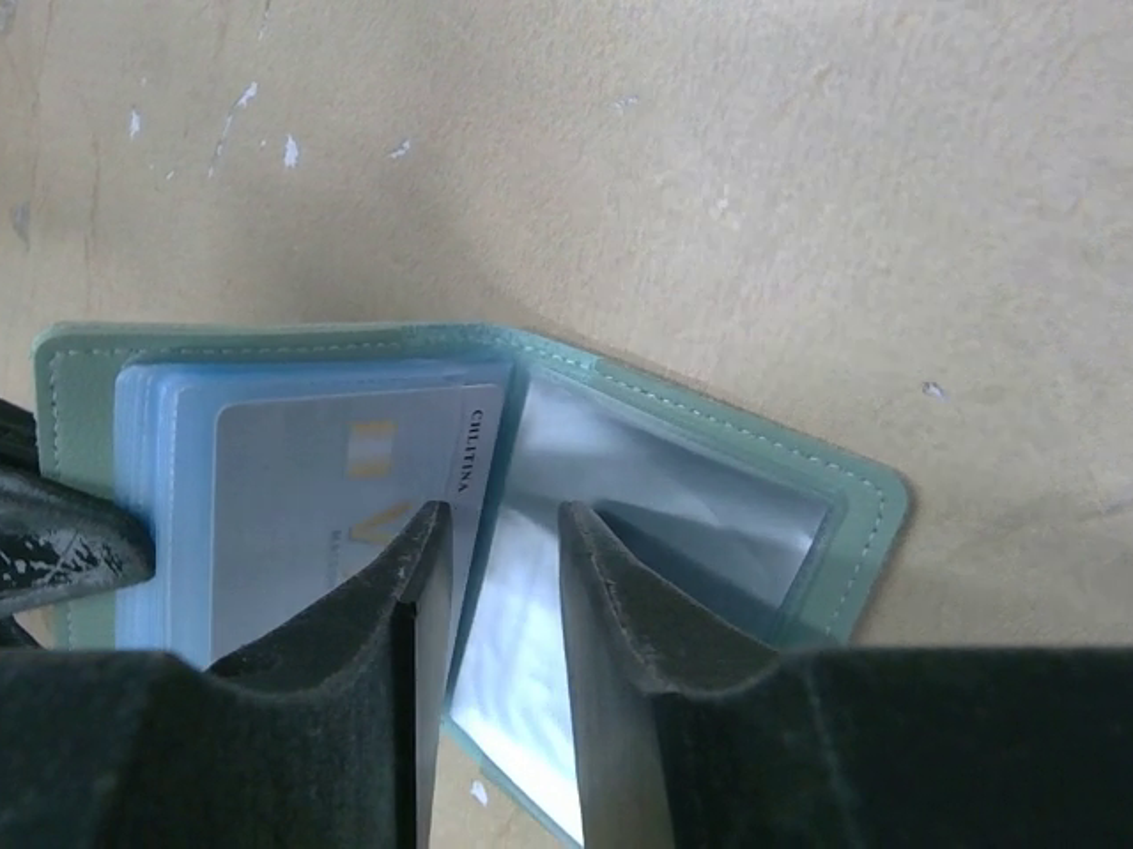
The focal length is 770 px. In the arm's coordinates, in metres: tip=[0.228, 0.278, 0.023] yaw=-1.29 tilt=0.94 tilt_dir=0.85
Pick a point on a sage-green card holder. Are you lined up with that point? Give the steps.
Sage-green card holder: at (760, 513)
Where the gripper would land if lowered straight down: (542, 502)
Offset right in the picture ≈ 0.045 m
Offset up in the picture ≈ 0.005 m
Picture right, in the arm's axes = (cos(yaw), sin(yaw)) = (cos(-1.29), sin(-1.29)) = (0.277, -0.961)
Picture up, in the arm's axes = (-sin(yaw), cos(yaw)) = (0.961, 0.277)
Move = offset right × picture right + offset up × picture up = 0.045 × (0.277, -0.961) + 0.005 × (0.961, 0.277) = (0.017, -0.042) m
Target = tip + move = (0.228, 0.278) + (0.017, -0.042) = (0.245, 0.236) m
Distance to move = √(0.017² + (-0.042)²) = 0.045 m
Lined up (within 0.02 m)? 0.045 ≥ 0.02, so no
